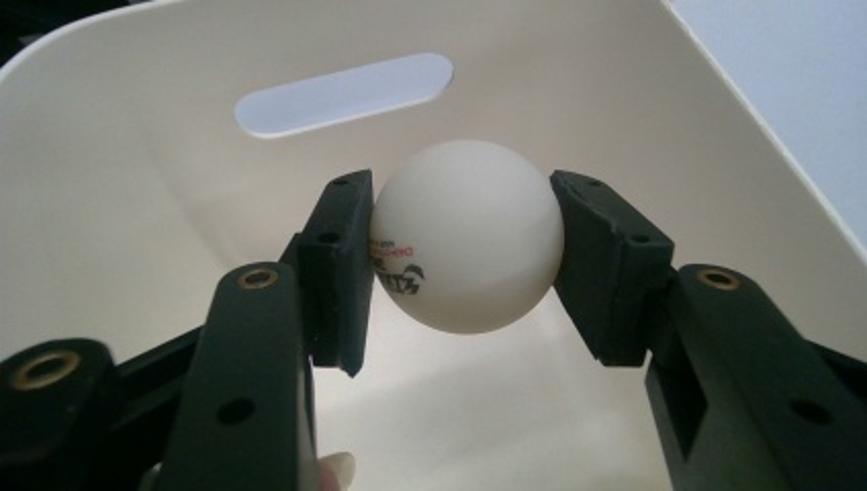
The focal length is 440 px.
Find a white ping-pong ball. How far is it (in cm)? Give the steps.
Position in the image: (467, 219)
Endpoints: (467, 142), (467, 332)
Apparent size = 332 - 142 = 190 px
True size ≈ 4.5 cm
Distance = focal length · true size / apparent size = 440 · 4.5 / 190 = 10.4 cm
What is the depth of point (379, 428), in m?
0.209
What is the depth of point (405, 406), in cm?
21.3
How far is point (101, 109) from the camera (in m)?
0.131
